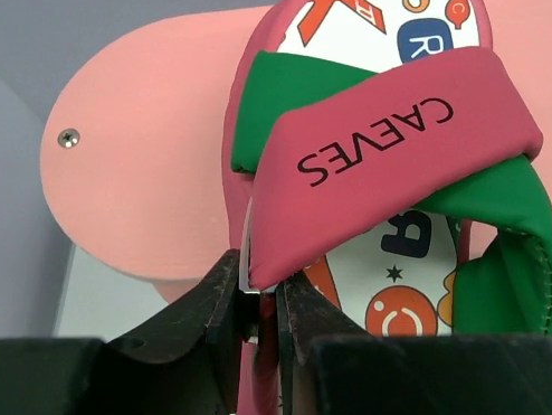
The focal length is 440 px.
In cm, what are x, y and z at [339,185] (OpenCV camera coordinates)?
(1.6, -0.6, 11.3)

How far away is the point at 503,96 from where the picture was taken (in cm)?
11.9

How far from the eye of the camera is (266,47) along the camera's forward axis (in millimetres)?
162

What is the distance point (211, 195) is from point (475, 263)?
0.441 ft

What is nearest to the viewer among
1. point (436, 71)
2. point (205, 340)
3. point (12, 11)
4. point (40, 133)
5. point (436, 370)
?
point (436, 370)

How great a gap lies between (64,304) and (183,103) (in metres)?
0.45

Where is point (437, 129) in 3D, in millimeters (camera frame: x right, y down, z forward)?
(43, -21, 116)

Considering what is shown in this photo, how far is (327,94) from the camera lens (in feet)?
0.48

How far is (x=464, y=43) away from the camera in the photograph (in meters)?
0.16

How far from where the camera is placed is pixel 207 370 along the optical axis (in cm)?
7.2

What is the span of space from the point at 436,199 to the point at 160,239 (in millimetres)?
149

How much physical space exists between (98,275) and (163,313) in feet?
1.83

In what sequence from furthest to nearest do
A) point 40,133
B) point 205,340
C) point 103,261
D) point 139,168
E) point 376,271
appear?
point 40,133
point 139,168
point 103,261
point 376,271
point 205,340

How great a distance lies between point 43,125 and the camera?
60.9 cm

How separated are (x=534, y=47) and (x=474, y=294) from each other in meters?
0.19

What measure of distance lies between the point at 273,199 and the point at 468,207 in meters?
0.05

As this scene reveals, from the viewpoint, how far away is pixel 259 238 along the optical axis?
118 millimetres

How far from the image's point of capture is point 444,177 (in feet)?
0.36

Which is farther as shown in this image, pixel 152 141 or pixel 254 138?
pixel 152 141

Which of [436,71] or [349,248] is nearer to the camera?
[436,71]

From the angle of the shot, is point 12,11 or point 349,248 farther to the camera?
point 12,11

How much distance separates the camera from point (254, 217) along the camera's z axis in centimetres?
12.3

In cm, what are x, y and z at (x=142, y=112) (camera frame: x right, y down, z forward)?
(-7.9, -5.6, 25.7)
